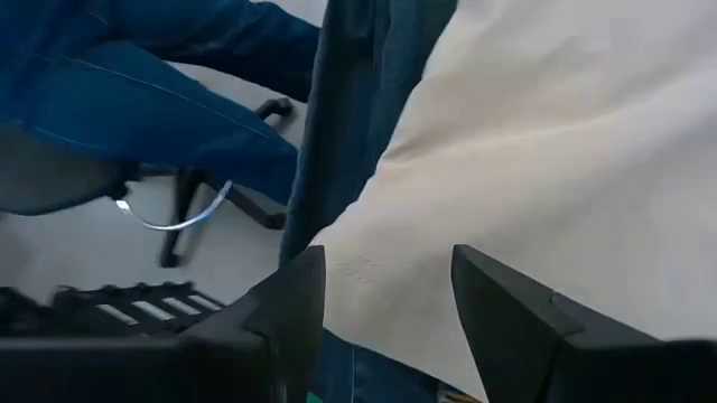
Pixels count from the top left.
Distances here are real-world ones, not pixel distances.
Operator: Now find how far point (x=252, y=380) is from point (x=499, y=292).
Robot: ~0.056 meters
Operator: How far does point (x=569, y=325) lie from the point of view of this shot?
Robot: Its depth is about 0.061 meters.
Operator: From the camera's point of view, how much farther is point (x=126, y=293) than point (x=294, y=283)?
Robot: Roughly 0.338 meters farther from the camera.
